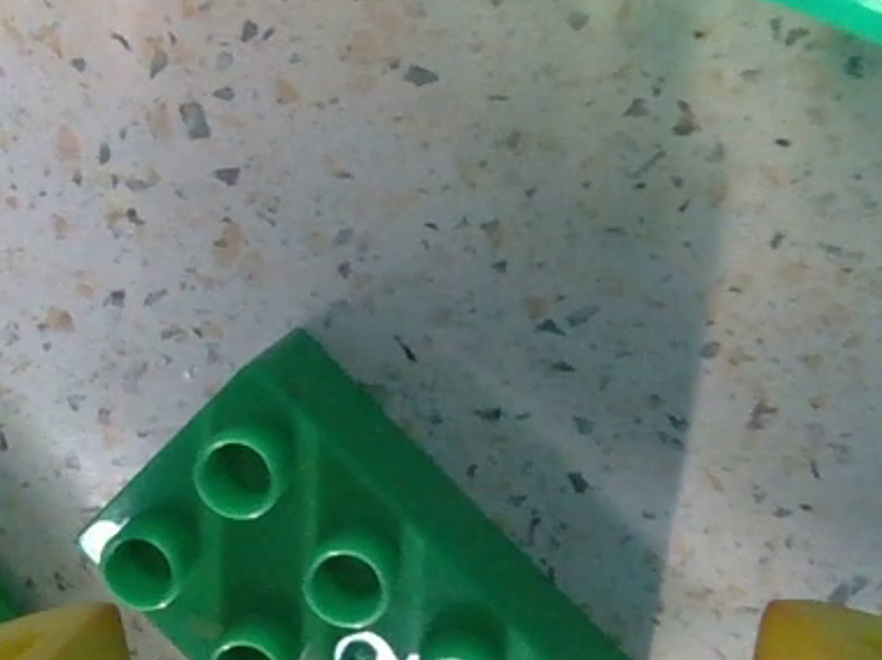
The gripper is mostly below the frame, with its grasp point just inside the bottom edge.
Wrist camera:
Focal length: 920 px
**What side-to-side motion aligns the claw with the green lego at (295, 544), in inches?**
Left: 0.6 inches

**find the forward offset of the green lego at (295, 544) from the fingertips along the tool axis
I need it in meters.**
0.009 meters

